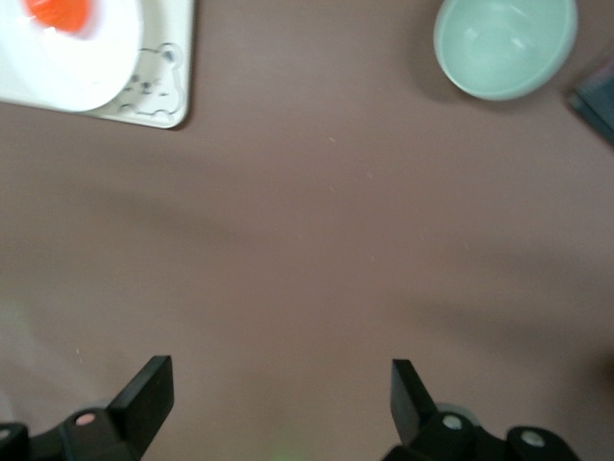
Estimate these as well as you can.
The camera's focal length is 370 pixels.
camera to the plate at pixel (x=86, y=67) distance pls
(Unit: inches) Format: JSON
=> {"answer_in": 21.0}
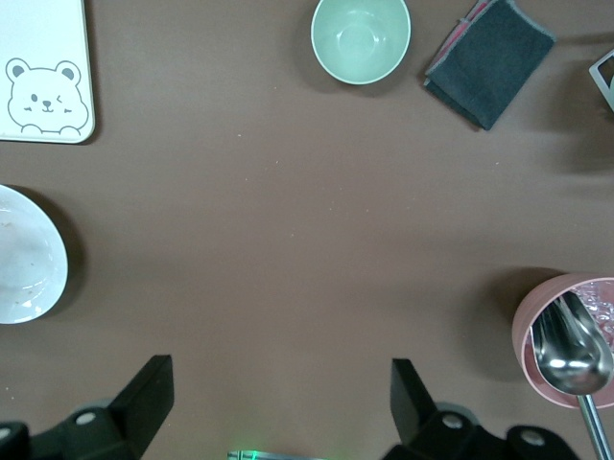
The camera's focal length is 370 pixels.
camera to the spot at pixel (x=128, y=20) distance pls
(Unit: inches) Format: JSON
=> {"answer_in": 19.6}
